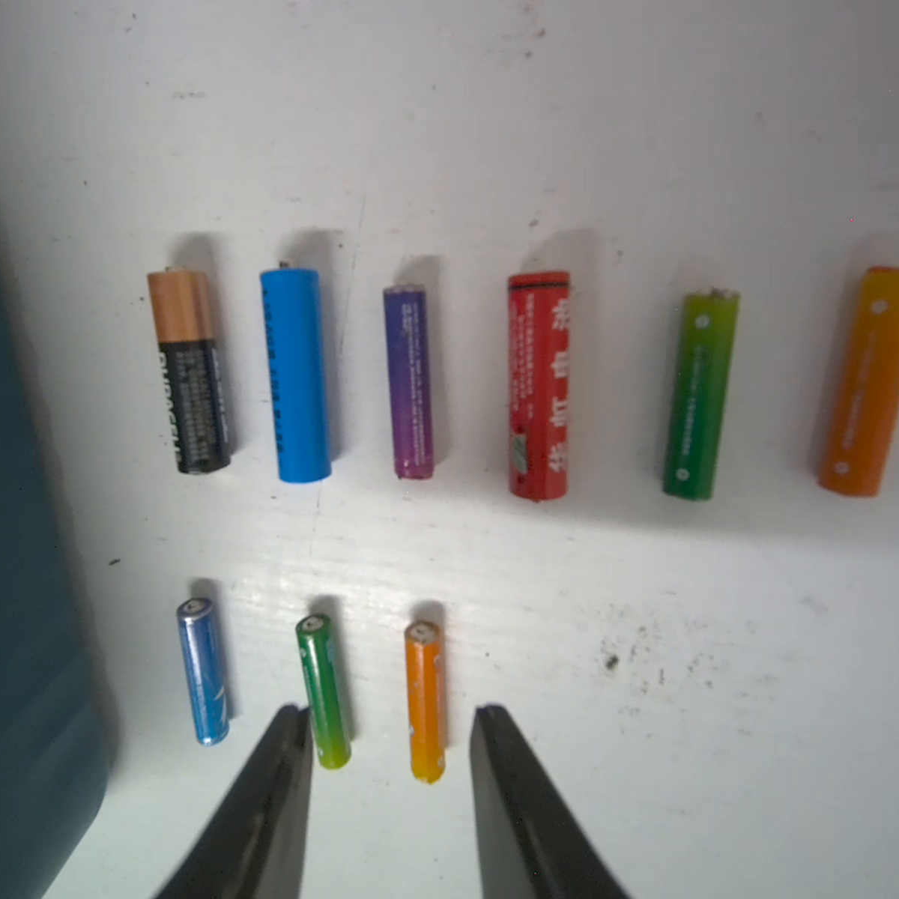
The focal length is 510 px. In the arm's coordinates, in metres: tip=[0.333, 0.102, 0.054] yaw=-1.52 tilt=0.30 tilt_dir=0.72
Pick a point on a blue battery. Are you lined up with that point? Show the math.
Blue battery: at (291, 285)
Where the gripper would land: (413, 600)
Offset right in the picture: about -0.028 m
Offset up in the picture: about 0.078 m
Picture right, in the arm's axes = (cos(yaw), sin(yaw)) = (cos(-1.52), sin(-1.52)) = (0.051, -0.999)
Picture up, in the arm's axes = (-sin(yaw), cos(yaw)) = (0.999, 0.051)
Move = offset right * picture right + offset up * picture up = -0.028 * (0.051, -0.999) + 0.078 * (0.999, 0.051) = (0.076, 0.032) m
New position = tip + move = (0.333, 0.102) + (0.076, 0.032) = (0.409, 0.134) m
Length of the move = sqrt(0.076^2 + 0.032^2) = 0.082 m
Lined up (within 0.02 m)? 0.082 >= 0.02, so no
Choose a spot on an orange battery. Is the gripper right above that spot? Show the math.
Orange battery: at (895, 288)
Where the gripper would land: (413, 600)
Offset right in the picture: about 0.094 m
Offset up in the picture: about 0.077 m
Picture right, in the arm's axes = (cos(yaw), sin(yaw)) = (cos(-1.52), sin(-1.52)) = (0.051, -0.999)
Picture up, in the arm's axes = (-sin(yaw), cos(yaw)) = (0.999, 0.051)
Move = offset right * picture right + offset up * picture up = 0.094 * (0.051, -0.999) + 0.077 * (0.999, 0.051) = (0.082, -0.090) m
New position = tip + move = (0.333, 0.102) + (0.082, -0.090) = (0.415, 0.012) m
Length of the move = sqrt(0.082^2 + (-0.090)^2) = 0.122 m
Lined up (within 0.02 m)? 0.122 >= 0.02, so no
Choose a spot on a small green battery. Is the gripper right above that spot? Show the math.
Small green battery: at (710, 310)
Where the gripper would land: (413, 600)
Offset right in the picture: about 0.062 m
Offset up in the picture: about 0.073 m
Picture right, in the arm's axes = (cos(yaw), sin(yaw)) = (cos(-1.52), sin(-1.52)) = (0.051, -0.999)
Picture up, in the arm's axes = (-sin(yaw), cos(yaw)) = (0.999, 0.051)
Move = offset right * picture right + offset up * picture up = 0.062 * (0.051, -0.999) + 0.073 * (0.999, 0.051) = (0.076, -0.058) m
New position = tip + move = (0.333, 0.102) + (0.076, -0.058) = (0.409, 0.044) m
Length of the move = sqrt(0.076^2 + (-0.058)^2) = 0.096 m
Lined up (within 0.02 m)? 0.096 >= 0.02, so no
